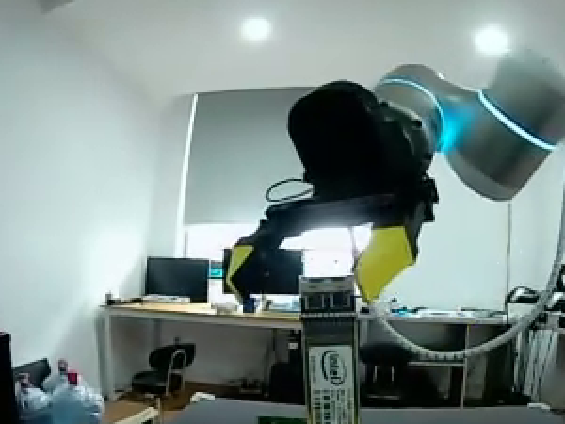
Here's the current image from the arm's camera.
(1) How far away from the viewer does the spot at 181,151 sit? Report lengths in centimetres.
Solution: I'd estimate 351.3 centimetres.
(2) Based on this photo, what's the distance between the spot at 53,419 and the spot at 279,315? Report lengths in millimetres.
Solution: Around 1535 millimetres, point to point.
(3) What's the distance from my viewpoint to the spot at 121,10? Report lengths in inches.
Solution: Close to 84.9 inches.
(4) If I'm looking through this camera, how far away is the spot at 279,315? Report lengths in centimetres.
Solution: It's roughly 250.4 centimetres from the lens.
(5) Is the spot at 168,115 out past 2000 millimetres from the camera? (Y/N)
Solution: Y
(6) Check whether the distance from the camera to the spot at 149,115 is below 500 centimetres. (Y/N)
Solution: Y
